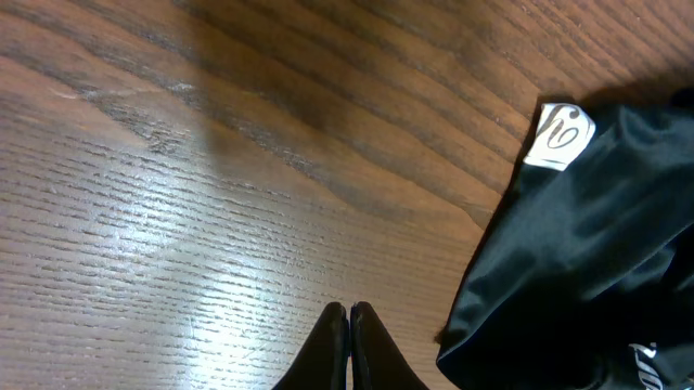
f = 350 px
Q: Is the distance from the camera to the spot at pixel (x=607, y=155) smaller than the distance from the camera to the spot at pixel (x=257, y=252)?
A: No.
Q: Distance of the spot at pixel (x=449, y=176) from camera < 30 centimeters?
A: Yes.
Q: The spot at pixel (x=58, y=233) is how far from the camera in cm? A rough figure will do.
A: 12 centimeters.
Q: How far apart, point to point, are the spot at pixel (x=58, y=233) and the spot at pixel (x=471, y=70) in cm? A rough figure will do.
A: 16 centimeters.
